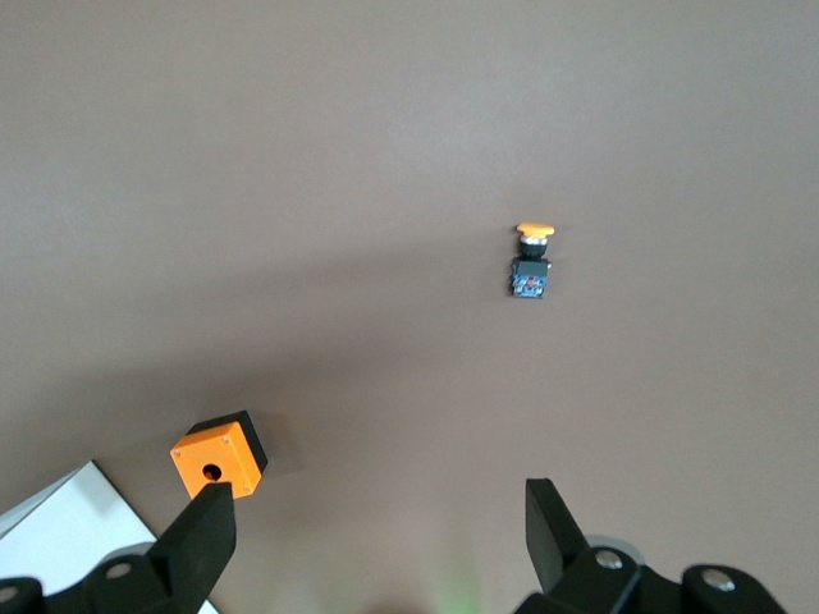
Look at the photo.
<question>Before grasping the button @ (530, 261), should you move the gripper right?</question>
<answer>Yep.</answer>
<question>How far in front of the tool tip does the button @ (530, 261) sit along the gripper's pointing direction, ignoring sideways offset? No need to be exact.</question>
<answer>38 cm.</answer>
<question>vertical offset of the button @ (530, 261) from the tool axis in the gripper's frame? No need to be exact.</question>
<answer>7 cm up.</answer>
